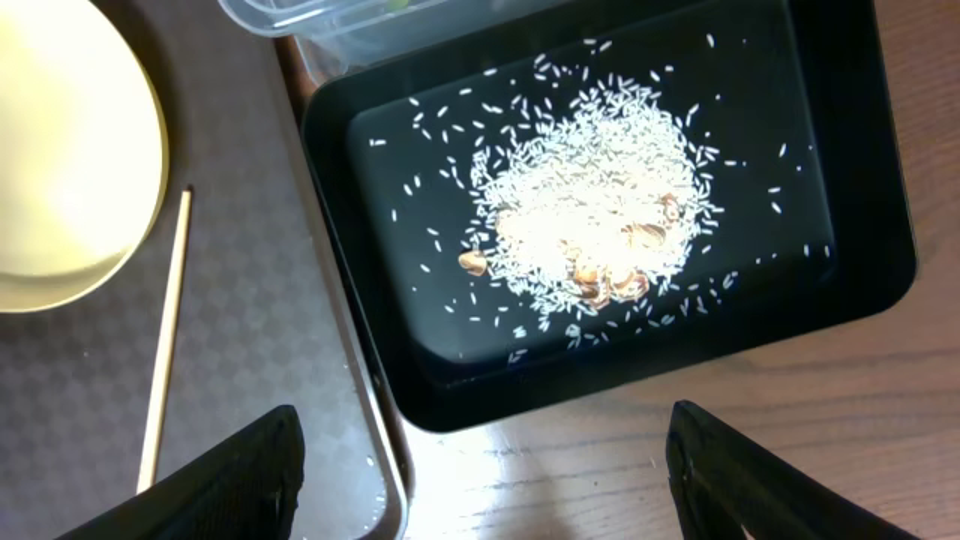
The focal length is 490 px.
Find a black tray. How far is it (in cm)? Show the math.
Location: (785, 81)
Endpoints: (341, 264), (890, 111)
Size in the image = √((890 − 341)² + (264 − 111)²) = 570 px
True size ≈ 27.9 cm
Depth = focal length × true size / size in the image = 490 × 27.9 / 570 = 24.0 cm
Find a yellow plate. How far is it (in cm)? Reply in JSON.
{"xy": [81, 117], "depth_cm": 26.9}
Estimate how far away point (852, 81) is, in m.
0.24
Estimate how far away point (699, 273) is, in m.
0.28
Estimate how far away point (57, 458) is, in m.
0.31
